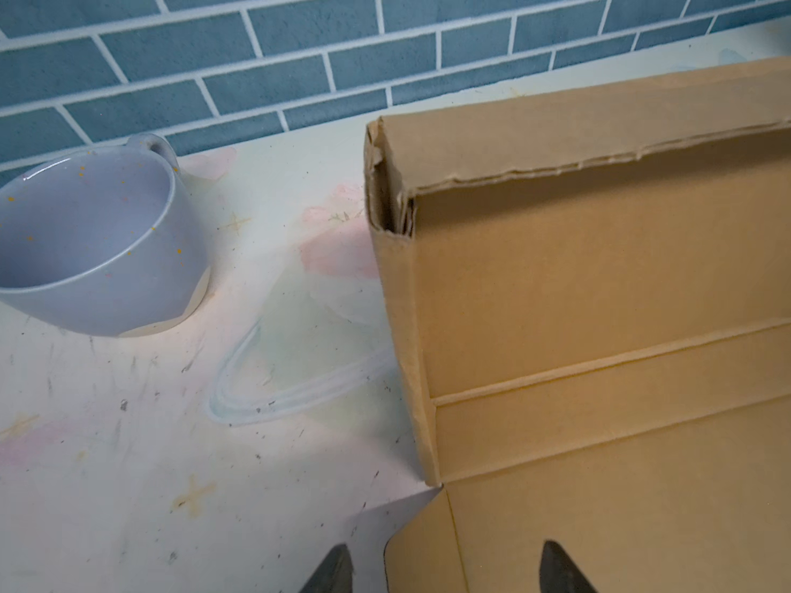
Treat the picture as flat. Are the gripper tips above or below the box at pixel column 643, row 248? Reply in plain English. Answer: The gripper tips appear below the box at pixel column 643, row 248 in the picture.
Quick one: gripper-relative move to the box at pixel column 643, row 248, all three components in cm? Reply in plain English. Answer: It needs 8.7 centimeters right, 5.2 centimeters up and 9.5 centimeters forward.
